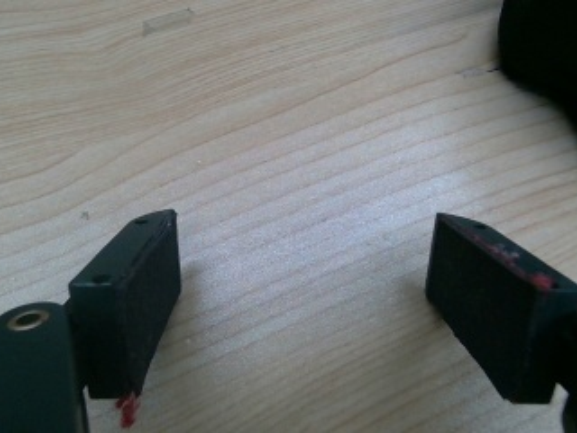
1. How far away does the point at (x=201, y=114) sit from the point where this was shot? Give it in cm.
around 14cm
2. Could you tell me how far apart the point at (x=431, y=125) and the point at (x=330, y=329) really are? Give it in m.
around 0.08m
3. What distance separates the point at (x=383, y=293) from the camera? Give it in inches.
around 4in
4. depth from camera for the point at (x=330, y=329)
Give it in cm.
around 10cm
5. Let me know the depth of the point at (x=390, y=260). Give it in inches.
around 4in
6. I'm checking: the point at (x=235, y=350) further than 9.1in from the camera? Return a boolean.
false
